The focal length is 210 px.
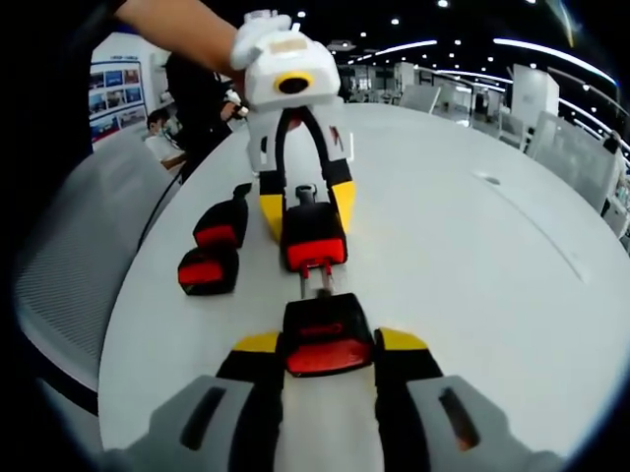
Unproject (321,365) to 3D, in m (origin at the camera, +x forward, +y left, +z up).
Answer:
(0.094, 0.000, -0.064)

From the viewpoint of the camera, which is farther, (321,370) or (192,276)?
(192,276)

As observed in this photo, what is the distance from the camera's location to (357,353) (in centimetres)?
9.6

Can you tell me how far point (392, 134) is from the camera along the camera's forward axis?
1.701ft

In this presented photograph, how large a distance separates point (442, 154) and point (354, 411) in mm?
490

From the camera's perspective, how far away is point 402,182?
0.933 ft

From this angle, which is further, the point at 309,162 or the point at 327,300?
the point at 309,162

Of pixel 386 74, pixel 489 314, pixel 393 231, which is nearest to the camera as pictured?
pixel 489 314

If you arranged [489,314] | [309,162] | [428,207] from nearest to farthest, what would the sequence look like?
[489,314] < [428,207] < [309,162]

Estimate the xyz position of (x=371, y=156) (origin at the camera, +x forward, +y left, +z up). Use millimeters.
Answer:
(369, -95, 163)

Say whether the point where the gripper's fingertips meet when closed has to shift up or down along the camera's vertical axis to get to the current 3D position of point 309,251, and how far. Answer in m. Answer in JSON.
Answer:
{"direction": "up", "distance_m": 0.054}

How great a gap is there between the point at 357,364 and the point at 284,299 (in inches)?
3.11

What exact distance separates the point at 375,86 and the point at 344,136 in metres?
6.358

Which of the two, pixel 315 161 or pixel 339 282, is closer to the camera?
pixel 339 282

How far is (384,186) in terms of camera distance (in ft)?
0.905

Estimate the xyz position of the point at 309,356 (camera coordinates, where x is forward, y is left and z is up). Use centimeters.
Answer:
(9.6, 0.6, -6.0)

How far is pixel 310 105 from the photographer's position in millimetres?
154

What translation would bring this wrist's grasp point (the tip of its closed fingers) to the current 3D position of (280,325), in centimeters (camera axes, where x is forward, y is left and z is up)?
(1.3, 3.4, 0.1)

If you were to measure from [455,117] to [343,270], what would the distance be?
620.1 cm

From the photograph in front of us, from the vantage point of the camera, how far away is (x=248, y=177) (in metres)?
0.342

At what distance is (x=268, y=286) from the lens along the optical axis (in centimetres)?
16.5

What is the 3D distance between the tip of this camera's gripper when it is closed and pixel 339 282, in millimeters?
48

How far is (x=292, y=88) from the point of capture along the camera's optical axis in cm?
11.8

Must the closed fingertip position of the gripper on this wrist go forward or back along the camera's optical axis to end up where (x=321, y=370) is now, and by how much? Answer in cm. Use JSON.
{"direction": "back", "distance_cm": 3.2}

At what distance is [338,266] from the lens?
6.89 inches

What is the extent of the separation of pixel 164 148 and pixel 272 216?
1501 mm

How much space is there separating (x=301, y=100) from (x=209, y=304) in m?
0.184
